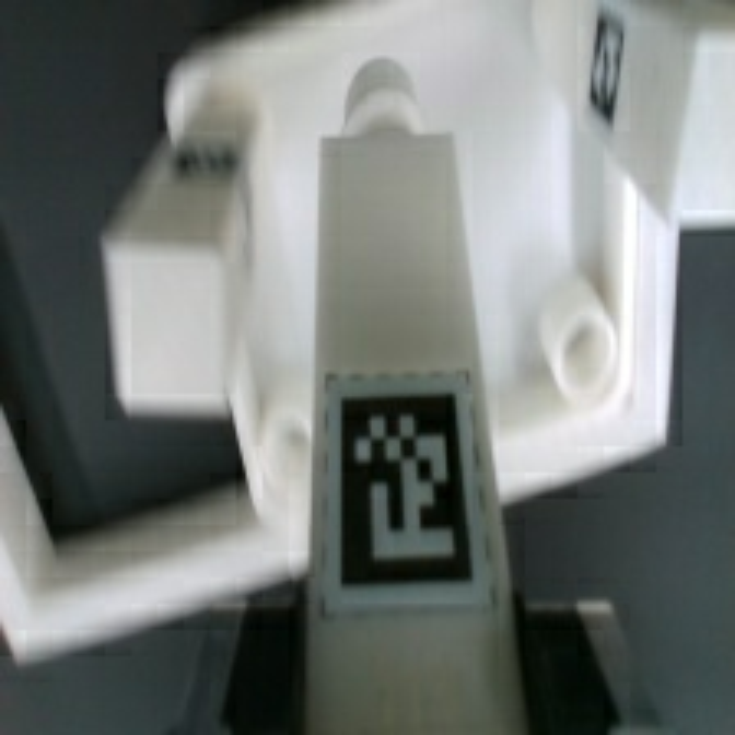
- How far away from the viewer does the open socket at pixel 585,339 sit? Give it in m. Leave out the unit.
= 0.292
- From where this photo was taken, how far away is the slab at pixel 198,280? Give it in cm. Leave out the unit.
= 14.7
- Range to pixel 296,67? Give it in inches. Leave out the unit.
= 10.1
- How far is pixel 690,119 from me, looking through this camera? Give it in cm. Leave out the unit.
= 14.9
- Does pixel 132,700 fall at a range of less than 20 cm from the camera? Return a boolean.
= false
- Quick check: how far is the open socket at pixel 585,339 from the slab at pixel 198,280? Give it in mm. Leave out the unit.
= 222
